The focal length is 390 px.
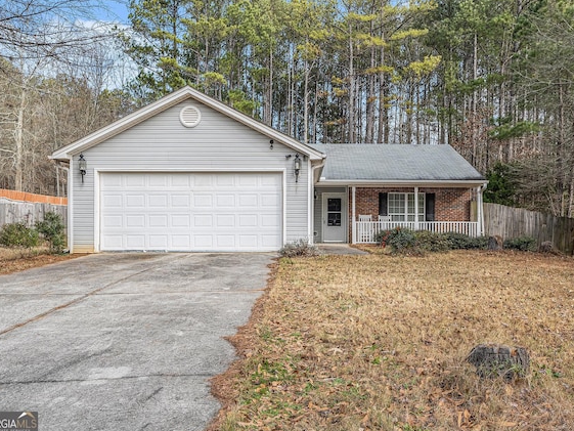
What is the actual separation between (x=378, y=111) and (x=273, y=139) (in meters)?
17.5

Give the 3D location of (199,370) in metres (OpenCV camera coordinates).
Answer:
(-0.68, 1.20, 3.10)

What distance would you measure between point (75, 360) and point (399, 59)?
89.0 ft

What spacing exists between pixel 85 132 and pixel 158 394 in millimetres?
24176

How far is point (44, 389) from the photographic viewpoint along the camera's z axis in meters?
2.81

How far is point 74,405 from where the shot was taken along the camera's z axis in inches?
101

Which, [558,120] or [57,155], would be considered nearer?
[57,155]

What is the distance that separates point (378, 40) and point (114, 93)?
16189 mm

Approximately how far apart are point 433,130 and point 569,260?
1809cm

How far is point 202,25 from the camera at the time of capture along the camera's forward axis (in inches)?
860

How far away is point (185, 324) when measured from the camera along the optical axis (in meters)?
4.30

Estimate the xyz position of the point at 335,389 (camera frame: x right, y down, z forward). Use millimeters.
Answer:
(346, 1246, 2819)

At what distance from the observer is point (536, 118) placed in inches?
718

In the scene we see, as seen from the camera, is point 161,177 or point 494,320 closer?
point 494,320

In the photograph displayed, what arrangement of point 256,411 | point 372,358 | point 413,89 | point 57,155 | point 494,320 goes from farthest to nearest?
point 413,89 > point 57,155 > point 494,320 > point 372,358 > point 256,411

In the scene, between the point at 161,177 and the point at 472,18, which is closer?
the point at 161,177

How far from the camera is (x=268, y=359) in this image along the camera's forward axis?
3313 mm

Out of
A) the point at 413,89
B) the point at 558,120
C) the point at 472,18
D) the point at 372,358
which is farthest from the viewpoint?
the point at 413,89

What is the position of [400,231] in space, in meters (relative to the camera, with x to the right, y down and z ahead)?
(3.41, 0.49, 11.72)

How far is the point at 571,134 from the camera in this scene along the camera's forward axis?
11708mm

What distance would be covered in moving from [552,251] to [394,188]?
18.1ft

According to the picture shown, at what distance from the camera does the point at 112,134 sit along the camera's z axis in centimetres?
1088

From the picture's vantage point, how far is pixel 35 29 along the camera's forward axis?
17.2 ft
